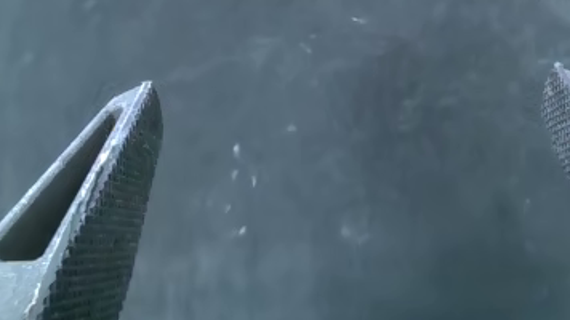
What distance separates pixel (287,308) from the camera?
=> about 33 cm
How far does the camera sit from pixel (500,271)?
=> about 32 cm
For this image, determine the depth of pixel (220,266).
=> about 34 cm
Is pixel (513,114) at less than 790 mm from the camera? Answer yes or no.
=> yes
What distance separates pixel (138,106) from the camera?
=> about 11 cm
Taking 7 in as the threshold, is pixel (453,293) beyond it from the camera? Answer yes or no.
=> yes
